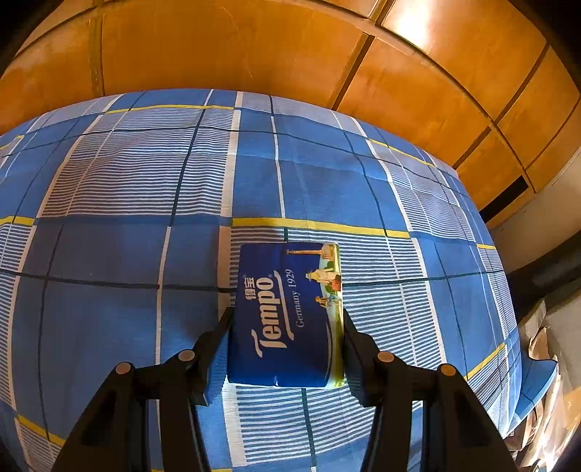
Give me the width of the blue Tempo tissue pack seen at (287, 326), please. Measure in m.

0.049 metres

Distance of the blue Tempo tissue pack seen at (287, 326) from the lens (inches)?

3.7 inches

